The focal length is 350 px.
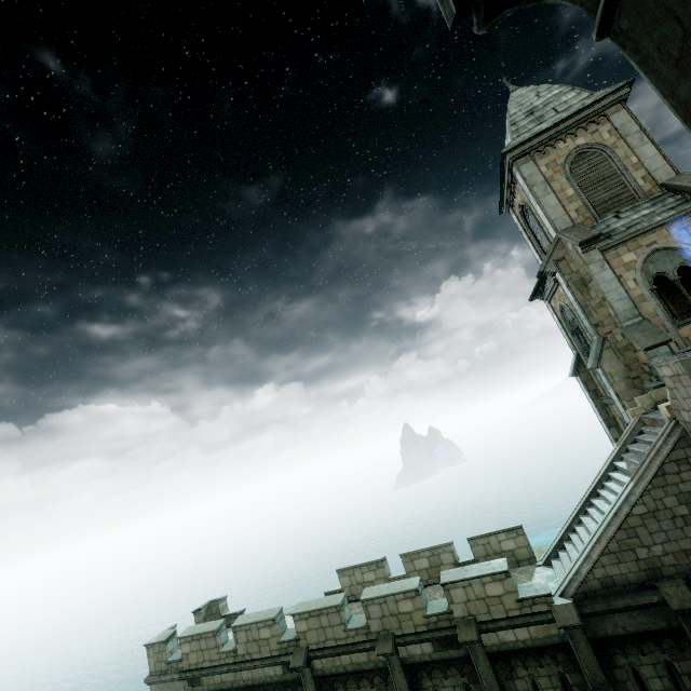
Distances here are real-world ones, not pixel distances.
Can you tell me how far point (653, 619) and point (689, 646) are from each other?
98 centimetres

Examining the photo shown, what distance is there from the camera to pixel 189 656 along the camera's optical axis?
48.0 ft

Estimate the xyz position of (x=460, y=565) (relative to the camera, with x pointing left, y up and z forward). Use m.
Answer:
(-4.75, -9.07, 14.27)

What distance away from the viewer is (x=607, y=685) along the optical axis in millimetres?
9375

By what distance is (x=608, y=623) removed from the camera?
9.65 meters

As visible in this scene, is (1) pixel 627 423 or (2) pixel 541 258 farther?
(2) pixel 541 258

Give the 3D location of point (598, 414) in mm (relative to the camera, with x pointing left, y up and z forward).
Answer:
(-13145, -3559, 17938)

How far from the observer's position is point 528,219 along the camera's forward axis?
19266 mm

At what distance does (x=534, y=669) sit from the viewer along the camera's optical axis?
10.3 m

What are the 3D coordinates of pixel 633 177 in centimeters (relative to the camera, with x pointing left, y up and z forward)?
(-1255, 732, 1507)

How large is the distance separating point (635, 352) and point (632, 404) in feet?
6.91

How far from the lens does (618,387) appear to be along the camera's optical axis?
14234 millimetres

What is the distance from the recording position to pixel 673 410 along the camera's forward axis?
32.9ft

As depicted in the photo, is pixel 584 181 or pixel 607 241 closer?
pixel 607 241

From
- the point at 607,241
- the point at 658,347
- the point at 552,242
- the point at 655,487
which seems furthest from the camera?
the point at 552,242

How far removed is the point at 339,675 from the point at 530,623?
7.03m

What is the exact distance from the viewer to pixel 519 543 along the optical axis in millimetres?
13562

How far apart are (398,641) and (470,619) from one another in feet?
8.36

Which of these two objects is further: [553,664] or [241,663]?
[241,663]

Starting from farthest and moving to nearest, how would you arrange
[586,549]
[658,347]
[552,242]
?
[552,242] → [658,347] → [586,549]

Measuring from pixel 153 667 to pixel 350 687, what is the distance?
9.44 meters

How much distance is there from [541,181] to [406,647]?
20049mm

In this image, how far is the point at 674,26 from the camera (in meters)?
0.88
